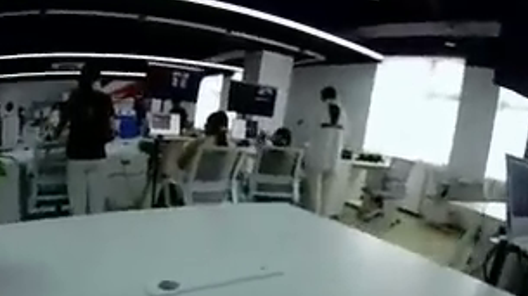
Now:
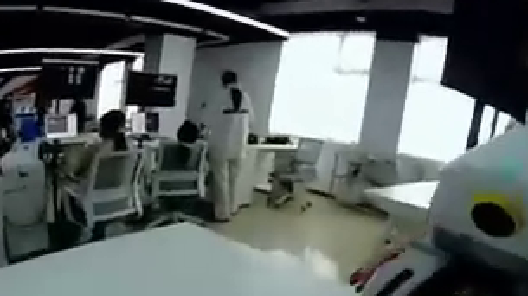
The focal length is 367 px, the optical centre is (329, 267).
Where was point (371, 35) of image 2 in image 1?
[461, 61]
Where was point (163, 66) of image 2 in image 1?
[262, 81]
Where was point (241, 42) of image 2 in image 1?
[336, 63]
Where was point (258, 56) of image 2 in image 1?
[353, 77]
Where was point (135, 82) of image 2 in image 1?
[237, 91]
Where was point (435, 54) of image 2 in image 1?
hidden
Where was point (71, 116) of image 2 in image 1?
[175, 116]
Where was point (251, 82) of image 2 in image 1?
[347, 100]
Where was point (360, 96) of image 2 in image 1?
[451, 119]
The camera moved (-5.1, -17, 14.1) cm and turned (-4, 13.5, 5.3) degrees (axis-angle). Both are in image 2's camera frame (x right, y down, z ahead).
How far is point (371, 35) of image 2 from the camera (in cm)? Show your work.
In image 1: (461, 61)
Lens distortion: too large to triangulate
Estimated depth: about 446.8 cm
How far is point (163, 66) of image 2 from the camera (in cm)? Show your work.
In image 1: (262, 81)
Lens distortion: too large to triangulate
Estimated depth: about 534.2 cm
